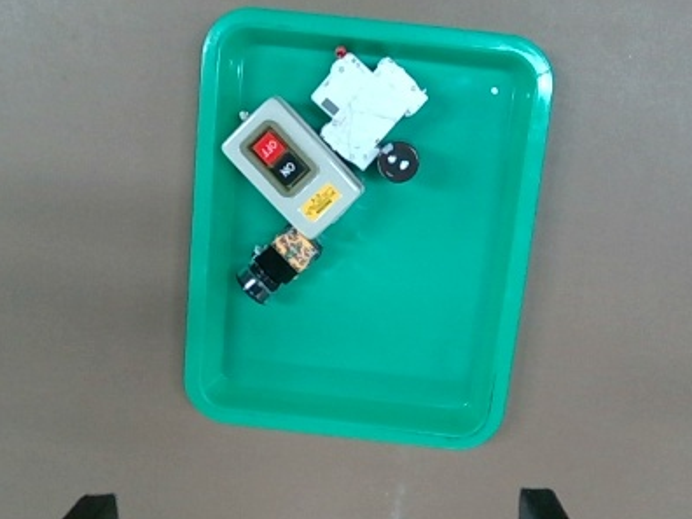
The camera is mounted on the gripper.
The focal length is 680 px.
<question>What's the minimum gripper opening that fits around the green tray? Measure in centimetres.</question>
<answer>26</answer>
